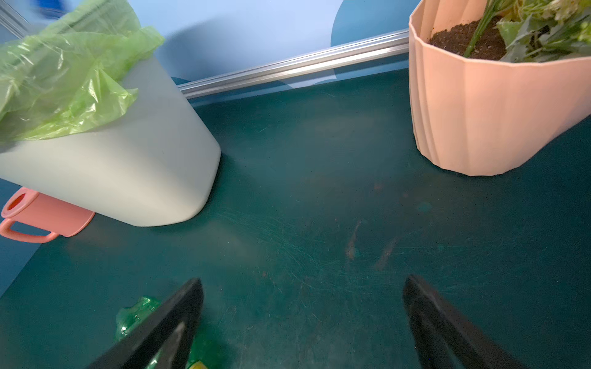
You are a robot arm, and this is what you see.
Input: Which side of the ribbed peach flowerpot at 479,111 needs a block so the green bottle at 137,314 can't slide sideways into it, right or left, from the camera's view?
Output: left
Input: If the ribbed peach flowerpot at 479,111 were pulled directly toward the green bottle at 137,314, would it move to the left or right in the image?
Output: left
